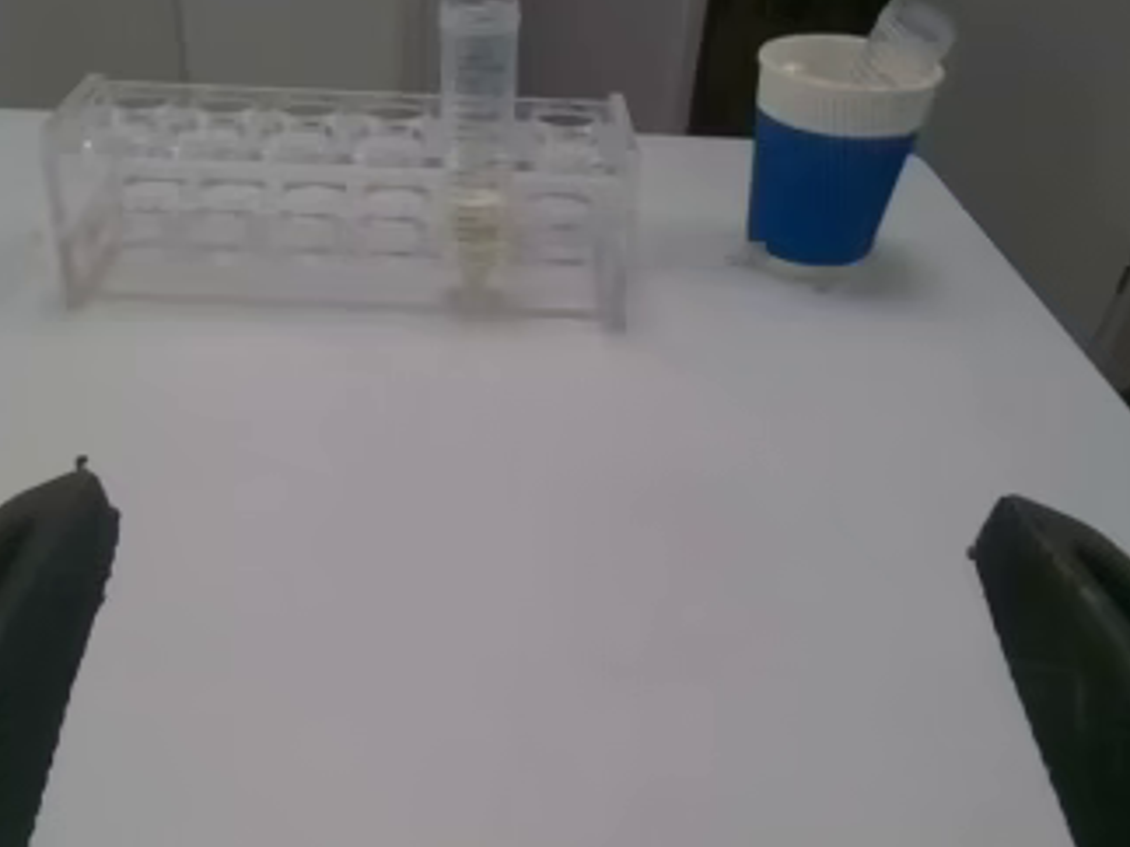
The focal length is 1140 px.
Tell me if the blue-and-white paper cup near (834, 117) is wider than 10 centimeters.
no
